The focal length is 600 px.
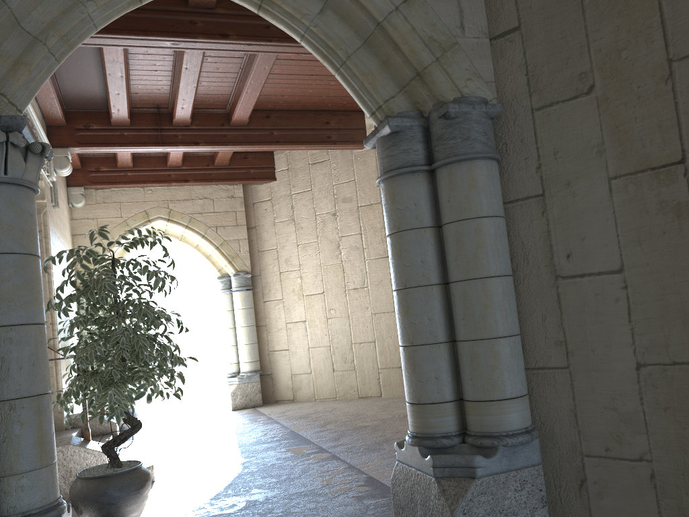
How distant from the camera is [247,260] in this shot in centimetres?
787

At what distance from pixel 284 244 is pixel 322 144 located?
5.63 feet

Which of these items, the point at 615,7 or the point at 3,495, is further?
the point at 615,7

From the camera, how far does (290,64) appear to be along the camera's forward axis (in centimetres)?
541

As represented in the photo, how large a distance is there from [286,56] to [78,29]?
11.1 ft

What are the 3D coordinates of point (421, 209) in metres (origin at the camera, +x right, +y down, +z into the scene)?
(0.31, -0.31, 2.39)

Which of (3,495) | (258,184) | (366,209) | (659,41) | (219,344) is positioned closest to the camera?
(3,495)

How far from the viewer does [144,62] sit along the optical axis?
16.6 ft

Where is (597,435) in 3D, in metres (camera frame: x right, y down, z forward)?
(0.95, 0.56, 2.23)

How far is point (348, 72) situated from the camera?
2.41m

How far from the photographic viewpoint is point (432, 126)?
2387 mm

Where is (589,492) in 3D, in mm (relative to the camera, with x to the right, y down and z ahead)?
(928, 780, 2256)

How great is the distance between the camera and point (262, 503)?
3.33 metres

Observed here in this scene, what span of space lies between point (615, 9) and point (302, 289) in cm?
593

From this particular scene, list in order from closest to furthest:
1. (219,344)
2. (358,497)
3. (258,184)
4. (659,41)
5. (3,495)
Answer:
(3,495) → (659,41) → (358,497) → (258,184) → (219,344)

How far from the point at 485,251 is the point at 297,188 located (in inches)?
228

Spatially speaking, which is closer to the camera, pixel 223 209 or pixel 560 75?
pixel 560 75

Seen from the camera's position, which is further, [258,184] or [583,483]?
[258,184]

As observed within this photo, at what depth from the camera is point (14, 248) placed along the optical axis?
1928 mm

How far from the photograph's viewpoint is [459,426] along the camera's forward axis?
2.35 m

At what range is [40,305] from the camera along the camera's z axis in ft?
6.55

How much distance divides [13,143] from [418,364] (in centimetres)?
164

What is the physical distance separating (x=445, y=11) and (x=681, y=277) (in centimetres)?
133
